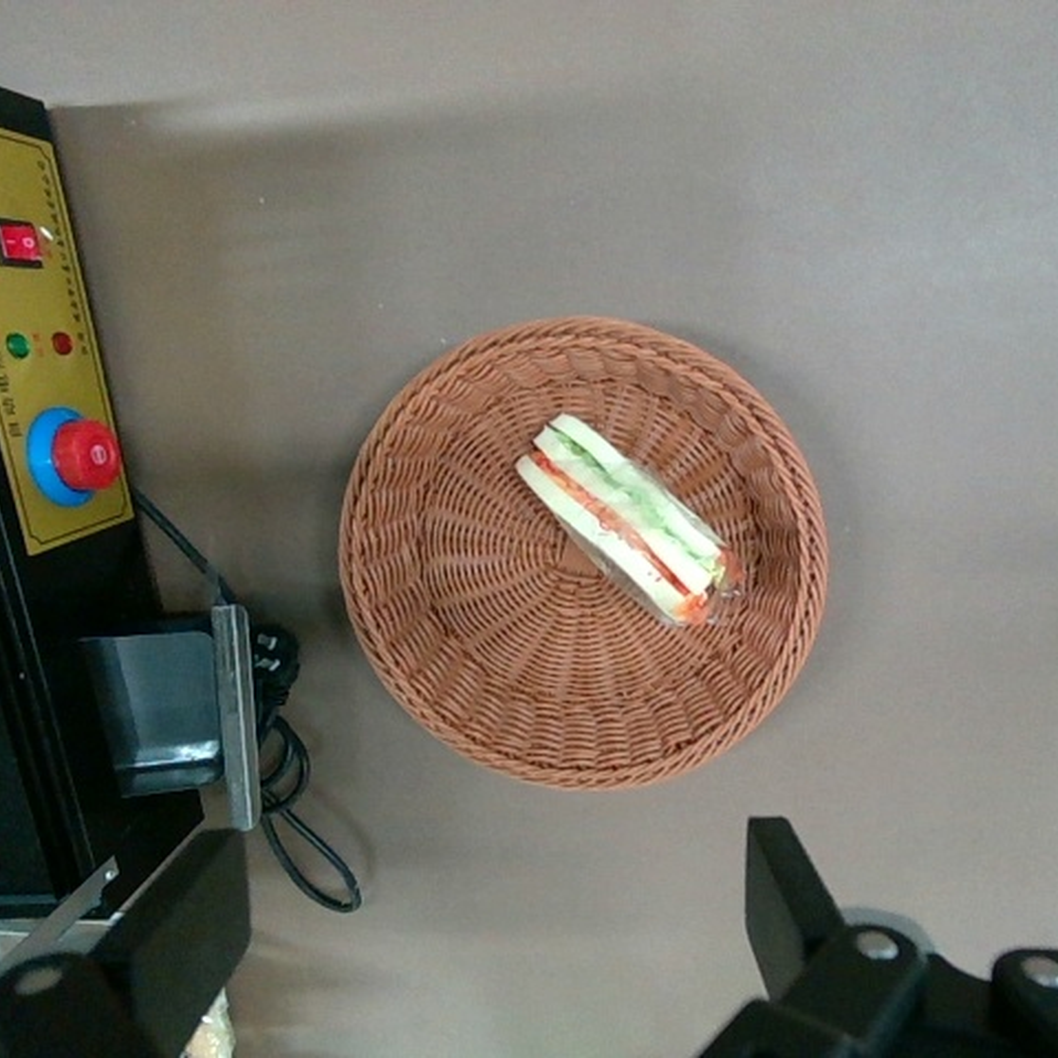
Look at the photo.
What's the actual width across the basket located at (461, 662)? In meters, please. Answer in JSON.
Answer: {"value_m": 0.294}
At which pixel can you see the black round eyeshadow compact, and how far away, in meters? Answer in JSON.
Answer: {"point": null, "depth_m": null}
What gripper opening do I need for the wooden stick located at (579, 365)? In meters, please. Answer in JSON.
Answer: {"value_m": null}
